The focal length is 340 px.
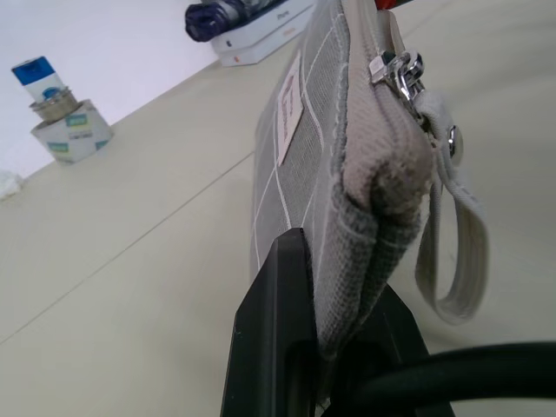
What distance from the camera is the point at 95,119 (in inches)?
19.61

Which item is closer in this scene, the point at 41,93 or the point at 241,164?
the point at 241,164

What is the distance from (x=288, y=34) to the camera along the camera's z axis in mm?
560

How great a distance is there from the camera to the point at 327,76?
10.8cm

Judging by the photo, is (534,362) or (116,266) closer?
(534,362)

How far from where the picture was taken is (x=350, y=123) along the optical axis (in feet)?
0.214

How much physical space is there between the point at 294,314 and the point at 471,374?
28 millimetres

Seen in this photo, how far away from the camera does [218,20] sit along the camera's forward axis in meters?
0.517

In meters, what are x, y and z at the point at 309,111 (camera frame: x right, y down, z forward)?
(0.011, -0.034, 0.118)

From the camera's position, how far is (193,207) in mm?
276

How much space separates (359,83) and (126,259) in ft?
0.754

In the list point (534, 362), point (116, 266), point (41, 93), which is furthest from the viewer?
point (41, 93)

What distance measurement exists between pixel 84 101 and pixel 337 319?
56.0 centimetres

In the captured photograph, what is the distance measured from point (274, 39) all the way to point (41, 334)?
0.501 meters

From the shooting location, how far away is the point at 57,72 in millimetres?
511

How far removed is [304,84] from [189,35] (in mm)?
485

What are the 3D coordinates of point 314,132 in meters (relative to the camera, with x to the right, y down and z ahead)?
(0.012, -0.025, 0.111)

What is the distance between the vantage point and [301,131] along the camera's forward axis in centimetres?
12.3

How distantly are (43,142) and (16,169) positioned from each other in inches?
3.27

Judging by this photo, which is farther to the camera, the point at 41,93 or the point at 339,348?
the point at 41,93

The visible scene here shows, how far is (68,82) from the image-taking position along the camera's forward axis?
0.523 metres

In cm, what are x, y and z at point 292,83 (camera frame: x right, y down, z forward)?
(0.6, -5.3, 14.5)

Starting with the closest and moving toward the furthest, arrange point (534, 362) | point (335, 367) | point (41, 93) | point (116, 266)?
point (534, 362)
point (335, 367)
point (116, 266)
point (41, 93)
